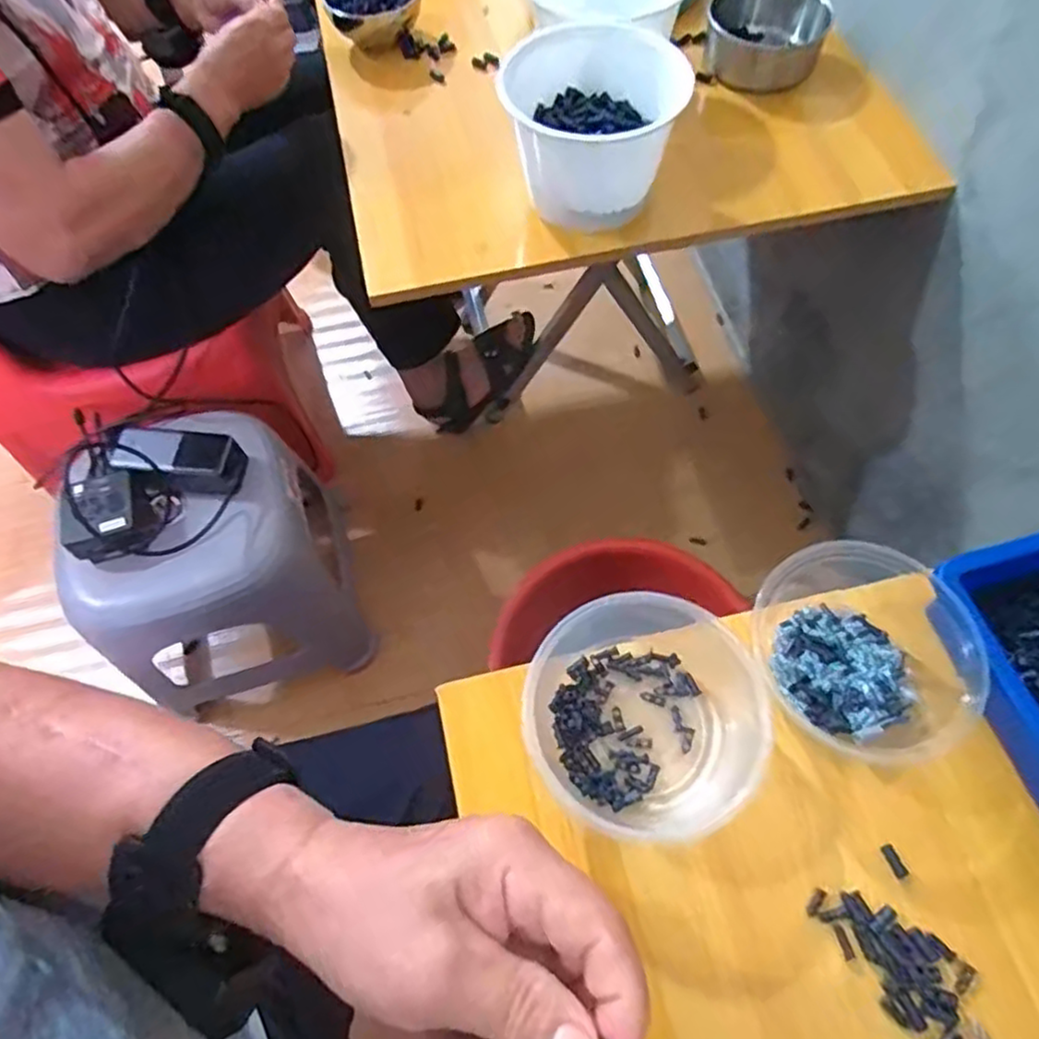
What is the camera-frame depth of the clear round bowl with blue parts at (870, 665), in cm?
44.5
